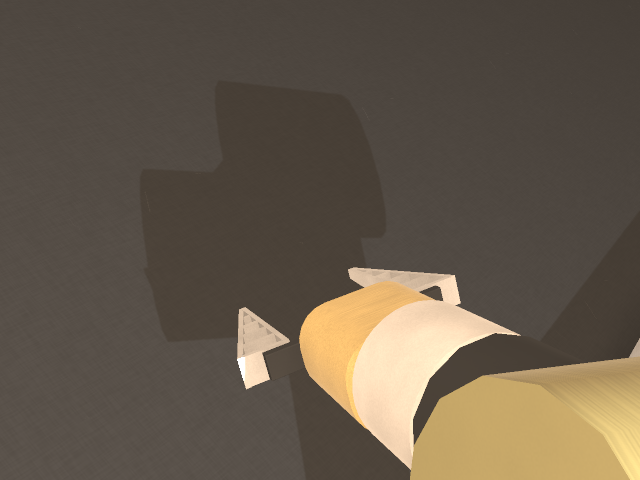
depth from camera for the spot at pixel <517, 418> 184 millimetres
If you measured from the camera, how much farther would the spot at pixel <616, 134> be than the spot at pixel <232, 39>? 247 millimetres
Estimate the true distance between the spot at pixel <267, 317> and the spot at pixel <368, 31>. 563 millimetres
